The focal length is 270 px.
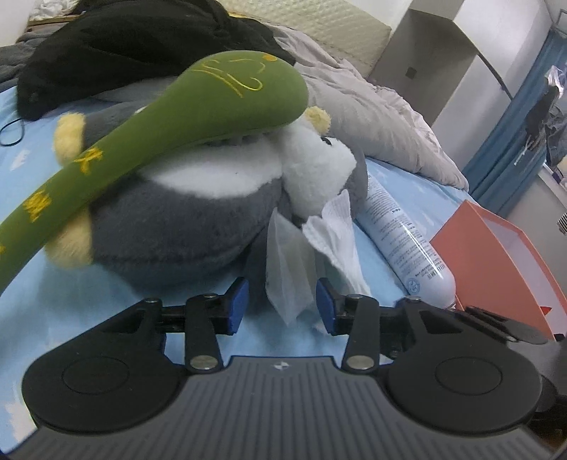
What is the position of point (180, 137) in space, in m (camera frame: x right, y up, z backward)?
(-0.059, 0.049, -0.140)

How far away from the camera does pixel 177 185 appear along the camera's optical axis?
0.15m

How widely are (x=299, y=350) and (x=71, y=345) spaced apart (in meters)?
0.17

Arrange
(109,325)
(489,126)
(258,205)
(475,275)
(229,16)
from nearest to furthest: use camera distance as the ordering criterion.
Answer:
(109,325), (258,205), (475,275), (229,16), (489,126)

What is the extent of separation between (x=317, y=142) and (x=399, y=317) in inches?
6.87

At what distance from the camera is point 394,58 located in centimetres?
158.9

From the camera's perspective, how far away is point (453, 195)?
0.66 metres

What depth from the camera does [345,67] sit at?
94.2 cm

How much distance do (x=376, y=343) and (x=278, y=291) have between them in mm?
108

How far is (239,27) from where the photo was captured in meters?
0.39

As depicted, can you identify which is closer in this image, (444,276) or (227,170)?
(227,170)

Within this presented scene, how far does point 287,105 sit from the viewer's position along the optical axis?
178 mm

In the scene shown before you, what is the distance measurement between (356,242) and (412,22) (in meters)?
2.02

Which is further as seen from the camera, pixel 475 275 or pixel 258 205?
pixel 475 275

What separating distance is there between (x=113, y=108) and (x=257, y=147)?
5.33 inches

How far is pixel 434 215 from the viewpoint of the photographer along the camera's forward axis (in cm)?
49.4

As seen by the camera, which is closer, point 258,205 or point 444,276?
point 258,205

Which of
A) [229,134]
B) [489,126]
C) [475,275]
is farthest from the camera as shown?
[489,126]

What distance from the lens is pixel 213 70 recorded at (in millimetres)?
155

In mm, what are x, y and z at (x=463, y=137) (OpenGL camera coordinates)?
(1467, 689, -1718)

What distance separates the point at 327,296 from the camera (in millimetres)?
118

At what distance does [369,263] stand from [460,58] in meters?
1.95

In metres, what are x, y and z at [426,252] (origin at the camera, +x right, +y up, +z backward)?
(0.171, -0.036, -0.281)
